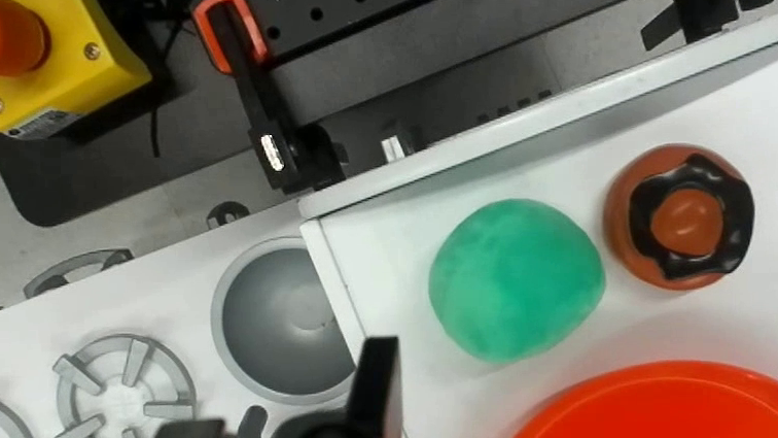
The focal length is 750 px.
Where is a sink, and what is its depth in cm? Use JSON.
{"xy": [276, 324], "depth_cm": 75.6}
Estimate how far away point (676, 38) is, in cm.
59.0
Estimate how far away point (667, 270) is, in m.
0.31
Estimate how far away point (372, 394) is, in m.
0.13
